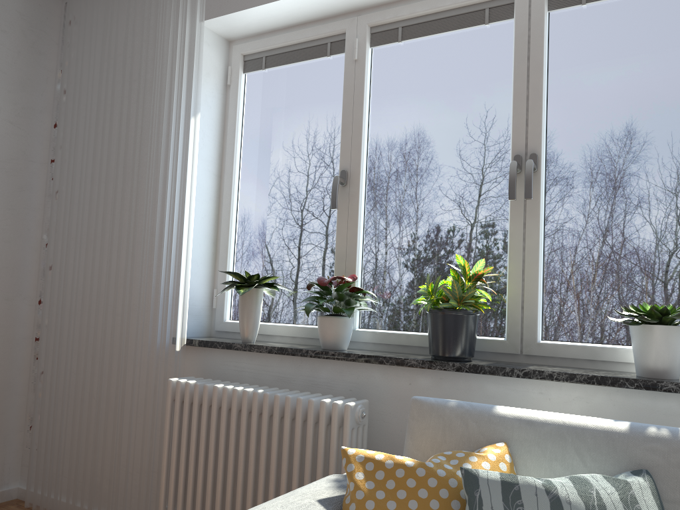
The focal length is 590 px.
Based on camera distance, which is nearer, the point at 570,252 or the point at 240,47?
the point at 570,252

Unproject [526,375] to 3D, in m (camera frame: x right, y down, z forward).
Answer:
(0.60, 0.36, 1.90)

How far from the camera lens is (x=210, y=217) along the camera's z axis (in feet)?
9.55

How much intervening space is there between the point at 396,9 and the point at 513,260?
1.21 metres

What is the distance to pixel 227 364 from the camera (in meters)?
2.56

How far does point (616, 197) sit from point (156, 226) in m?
1.95

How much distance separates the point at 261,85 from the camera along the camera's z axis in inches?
116

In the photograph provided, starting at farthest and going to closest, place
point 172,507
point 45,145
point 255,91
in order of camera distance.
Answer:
point 45,145
point 255,91
point 172,507

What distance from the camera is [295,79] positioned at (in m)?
2.84

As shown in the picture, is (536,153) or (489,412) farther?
(536,153)

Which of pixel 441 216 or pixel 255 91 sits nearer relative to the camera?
pixel 441 216

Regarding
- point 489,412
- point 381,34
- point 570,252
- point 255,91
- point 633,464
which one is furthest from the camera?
point 255,91

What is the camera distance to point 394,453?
2.14 m

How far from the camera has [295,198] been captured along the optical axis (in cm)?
278

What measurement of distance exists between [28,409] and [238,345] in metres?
1.53

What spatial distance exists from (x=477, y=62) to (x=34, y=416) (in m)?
2.76

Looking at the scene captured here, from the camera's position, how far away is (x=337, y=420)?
2021 millimetres

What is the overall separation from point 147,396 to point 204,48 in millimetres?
1679

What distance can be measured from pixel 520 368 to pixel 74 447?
2203 millimetres

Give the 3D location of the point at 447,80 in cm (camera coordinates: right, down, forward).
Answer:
(44, -77, 244)

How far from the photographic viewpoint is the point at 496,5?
2.35m

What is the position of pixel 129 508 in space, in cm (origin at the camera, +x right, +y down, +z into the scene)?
(-96, 111, 268)

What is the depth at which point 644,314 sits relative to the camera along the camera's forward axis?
180 centimetres
